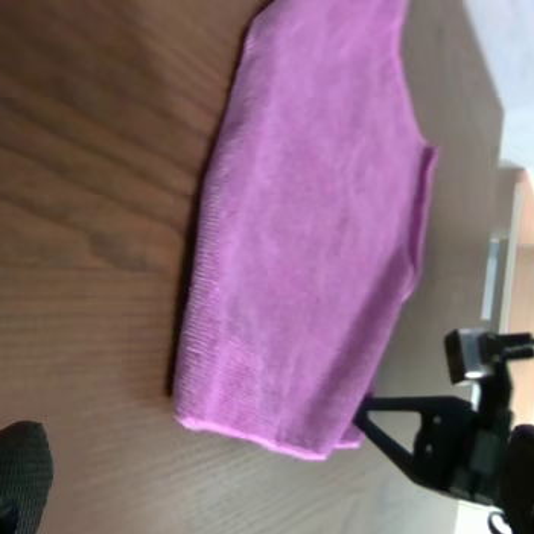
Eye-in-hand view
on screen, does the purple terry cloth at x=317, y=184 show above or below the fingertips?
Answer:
Above
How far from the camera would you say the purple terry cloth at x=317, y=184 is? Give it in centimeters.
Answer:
30.7
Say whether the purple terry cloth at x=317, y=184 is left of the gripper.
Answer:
No
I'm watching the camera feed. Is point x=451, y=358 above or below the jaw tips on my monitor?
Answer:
Above
